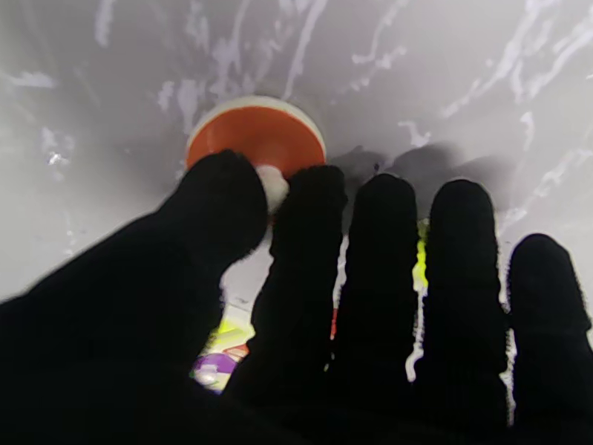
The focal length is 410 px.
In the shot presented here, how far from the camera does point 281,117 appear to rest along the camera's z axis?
0.099 meters

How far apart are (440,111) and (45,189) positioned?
0.406ft

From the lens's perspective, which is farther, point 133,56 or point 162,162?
point 162,162

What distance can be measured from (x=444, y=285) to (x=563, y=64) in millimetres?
59

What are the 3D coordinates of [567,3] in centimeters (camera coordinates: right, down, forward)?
(5.4, -4.4, 7.5)

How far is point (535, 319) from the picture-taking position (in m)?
0.101

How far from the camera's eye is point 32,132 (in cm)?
11.5

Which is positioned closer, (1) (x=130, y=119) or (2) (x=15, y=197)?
(1) (x=130, y=119)

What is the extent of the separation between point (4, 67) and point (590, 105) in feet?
0.460

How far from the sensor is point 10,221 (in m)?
0.154

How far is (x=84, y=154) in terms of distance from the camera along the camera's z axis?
0.397ft

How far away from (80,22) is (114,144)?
0.116ft

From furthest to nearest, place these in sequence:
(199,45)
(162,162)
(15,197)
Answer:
1. (15,197)
2. (162,162)
3. (199,45)

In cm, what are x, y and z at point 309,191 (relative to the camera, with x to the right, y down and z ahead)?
(0.4, -0.9, 10.9)

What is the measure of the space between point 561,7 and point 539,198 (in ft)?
0.210

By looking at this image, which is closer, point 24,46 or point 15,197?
point 24,46

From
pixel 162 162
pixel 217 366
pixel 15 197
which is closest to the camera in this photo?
pixel 162 162

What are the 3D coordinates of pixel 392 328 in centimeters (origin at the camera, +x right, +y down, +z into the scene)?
(2.4, 2.7, 10.1)

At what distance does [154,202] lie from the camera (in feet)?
0.451

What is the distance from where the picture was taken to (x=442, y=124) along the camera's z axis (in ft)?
0.333

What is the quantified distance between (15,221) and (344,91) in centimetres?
13.0

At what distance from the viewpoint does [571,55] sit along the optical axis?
3.29 inches

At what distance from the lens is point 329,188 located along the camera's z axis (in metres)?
0.110
